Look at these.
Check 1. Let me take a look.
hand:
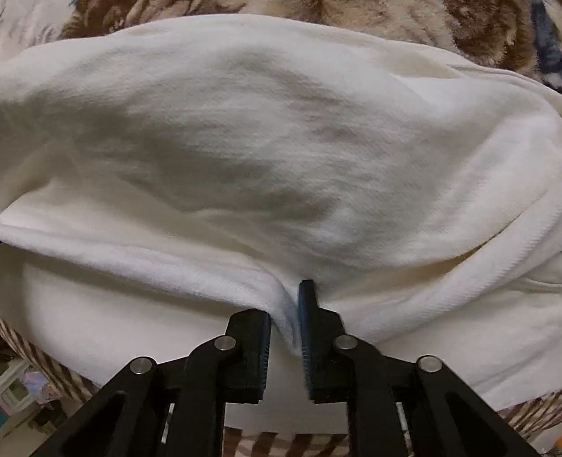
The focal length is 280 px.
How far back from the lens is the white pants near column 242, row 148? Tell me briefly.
7.7 cm or so.
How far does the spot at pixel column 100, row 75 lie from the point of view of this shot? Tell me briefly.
6.6 cm, roughly.
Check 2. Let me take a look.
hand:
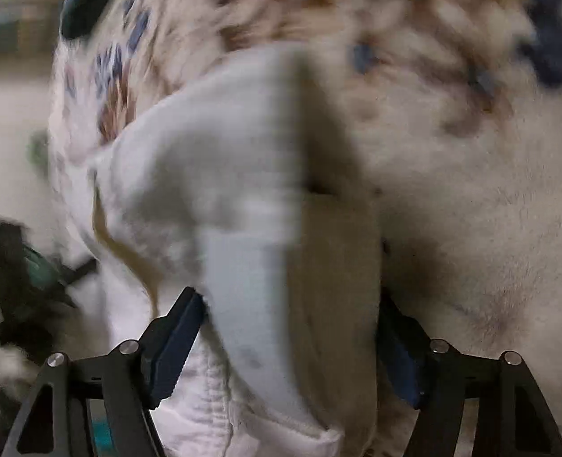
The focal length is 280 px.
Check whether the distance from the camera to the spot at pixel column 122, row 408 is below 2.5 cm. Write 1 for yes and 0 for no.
0
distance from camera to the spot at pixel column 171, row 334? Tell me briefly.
Its depth is about 8.1 cm.
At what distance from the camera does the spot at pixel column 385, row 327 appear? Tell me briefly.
It's 8.0 cm away.
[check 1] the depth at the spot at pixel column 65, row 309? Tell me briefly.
That's 10.9 cm.
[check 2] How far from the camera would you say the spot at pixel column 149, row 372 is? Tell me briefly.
Estimated at 6.3 cm.
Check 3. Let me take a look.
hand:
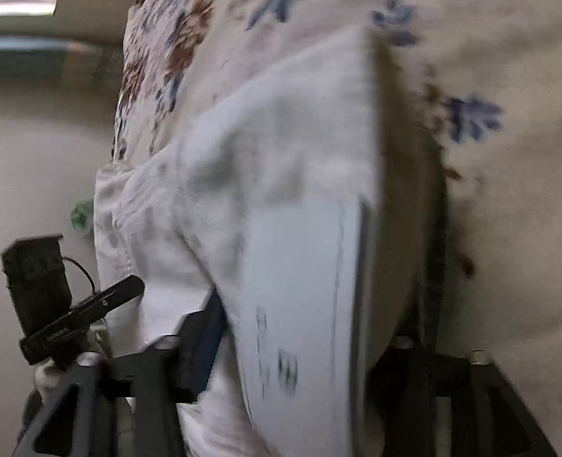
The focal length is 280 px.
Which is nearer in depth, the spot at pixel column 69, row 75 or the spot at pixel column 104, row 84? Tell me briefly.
The spot at pixel column 69, row 75.
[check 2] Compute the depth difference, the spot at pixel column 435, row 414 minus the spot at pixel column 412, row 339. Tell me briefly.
Close to -2.7 cm.
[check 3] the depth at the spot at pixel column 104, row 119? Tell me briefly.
That's 140.2 cm.
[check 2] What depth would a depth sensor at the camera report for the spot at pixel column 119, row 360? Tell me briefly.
Somewhere near 6.3 cm.
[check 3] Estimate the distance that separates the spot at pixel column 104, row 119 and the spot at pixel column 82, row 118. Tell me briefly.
It's about 16.4 cm.
